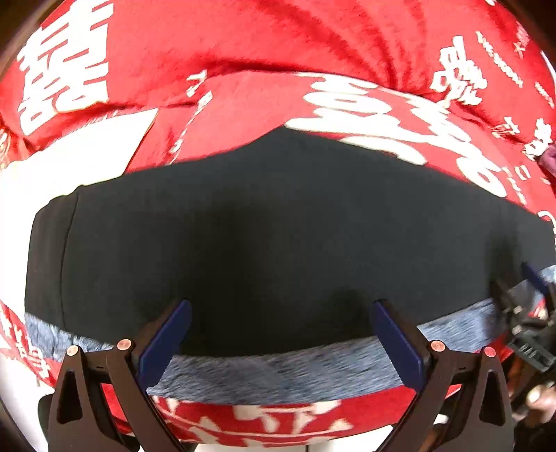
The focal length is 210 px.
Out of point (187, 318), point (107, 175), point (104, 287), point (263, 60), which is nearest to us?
point (187, 318)

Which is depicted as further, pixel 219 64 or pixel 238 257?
pixel 219 64

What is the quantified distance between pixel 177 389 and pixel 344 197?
7.07 inches

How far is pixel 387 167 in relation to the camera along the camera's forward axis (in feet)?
0.54

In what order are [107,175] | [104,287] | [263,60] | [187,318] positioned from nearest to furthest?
[187,318]
[104,287]
[107,175]
[263,60]

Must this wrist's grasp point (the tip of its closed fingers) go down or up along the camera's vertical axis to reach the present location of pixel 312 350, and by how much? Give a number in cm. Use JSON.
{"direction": "down", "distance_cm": 3.3}

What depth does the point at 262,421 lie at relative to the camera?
0.12m

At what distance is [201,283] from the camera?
0.13m

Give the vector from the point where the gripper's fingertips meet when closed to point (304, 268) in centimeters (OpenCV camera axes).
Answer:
(1.6, -1.5, 0.4)

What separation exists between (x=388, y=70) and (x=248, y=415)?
53.8 centimetres

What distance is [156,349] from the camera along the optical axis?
0.07 m

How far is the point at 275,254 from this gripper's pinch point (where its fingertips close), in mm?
25

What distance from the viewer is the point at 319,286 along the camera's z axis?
5.12 inches

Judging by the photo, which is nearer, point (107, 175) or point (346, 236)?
point (346, 236)

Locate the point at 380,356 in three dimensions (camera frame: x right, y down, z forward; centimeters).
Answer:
(6.4, 7.6, 11.1)

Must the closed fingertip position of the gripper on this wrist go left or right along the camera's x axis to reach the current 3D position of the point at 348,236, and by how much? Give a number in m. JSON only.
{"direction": "right", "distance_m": 0.047}

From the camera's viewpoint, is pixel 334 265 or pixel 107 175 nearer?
pixel 334 265

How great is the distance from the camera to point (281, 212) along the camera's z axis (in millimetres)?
148

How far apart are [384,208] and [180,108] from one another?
36.4 cm

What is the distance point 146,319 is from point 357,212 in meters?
0.17

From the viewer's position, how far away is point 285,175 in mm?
158

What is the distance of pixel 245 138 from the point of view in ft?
0.72

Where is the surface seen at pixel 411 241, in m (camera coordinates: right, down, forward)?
(0.100, 0.003, 0.141)

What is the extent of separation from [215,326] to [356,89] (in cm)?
41.2

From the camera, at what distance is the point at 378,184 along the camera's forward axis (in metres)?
0.16

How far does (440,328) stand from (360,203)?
11.6cm

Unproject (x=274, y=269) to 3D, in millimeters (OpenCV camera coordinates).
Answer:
(-3, 20, 134)
